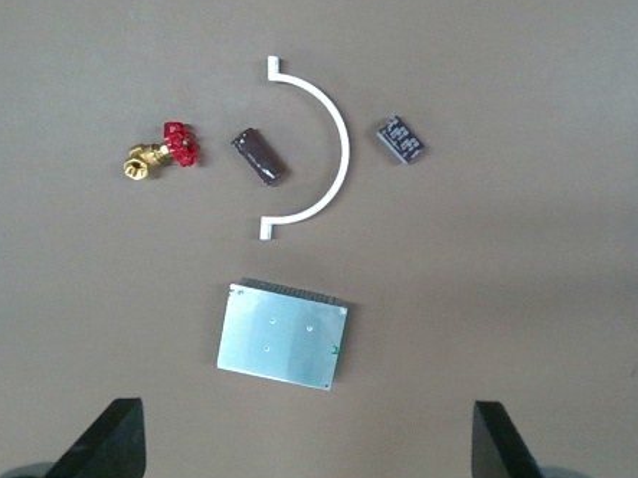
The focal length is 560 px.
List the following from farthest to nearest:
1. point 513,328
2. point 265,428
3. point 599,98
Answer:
point 265,428
point 513,328
point 599,98

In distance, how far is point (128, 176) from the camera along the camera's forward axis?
0.641m

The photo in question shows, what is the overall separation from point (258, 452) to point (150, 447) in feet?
0.434

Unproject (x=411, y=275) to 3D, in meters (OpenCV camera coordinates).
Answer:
(0.106, 0.042, 0.637)

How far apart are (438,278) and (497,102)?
206 millimetres

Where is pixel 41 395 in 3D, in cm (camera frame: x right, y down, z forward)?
(-33.5, 18.9, 69.2)

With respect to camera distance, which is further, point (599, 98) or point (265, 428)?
point (265, 428)

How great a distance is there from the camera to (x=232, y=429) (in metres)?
0.683

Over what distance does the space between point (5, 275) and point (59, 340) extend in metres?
0.099

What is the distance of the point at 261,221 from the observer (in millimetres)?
615

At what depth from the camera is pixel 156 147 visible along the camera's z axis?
60.9 centimetres

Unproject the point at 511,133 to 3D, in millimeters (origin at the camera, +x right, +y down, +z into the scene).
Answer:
(213, -117, 603)

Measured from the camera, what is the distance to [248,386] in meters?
0.673

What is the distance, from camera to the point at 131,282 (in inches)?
26.04

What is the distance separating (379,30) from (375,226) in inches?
8.45

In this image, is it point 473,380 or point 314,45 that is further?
point 473,380

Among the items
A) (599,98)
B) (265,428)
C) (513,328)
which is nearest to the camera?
(599,98)

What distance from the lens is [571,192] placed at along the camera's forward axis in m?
0.609

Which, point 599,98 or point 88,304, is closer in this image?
point 599,98

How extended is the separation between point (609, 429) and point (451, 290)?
0.256 meters

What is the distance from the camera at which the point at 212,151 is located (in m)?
0.630

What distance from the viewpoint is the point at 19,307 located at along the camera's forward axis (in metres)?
0.675

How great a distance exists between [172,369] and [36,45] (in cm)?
39.9
